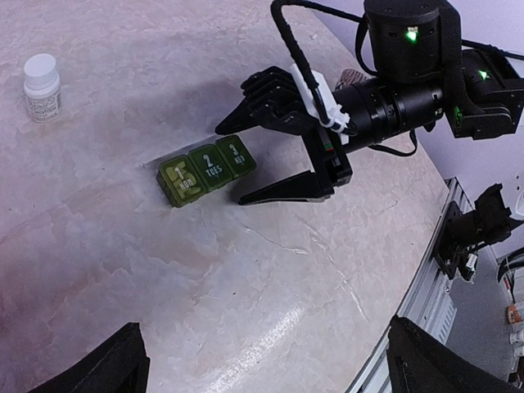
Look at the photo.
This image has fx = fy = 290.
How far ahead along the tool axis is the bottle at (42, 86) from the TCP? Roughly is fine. 13 cm or so.
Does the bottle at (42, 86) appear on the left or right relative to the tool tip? It's left for the bottle at (42, 86).
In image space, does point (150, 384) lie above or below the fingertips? In the photo, point (150, 384) is below the fingertips.
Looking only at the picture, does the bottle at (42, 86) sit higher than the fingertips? Yes.
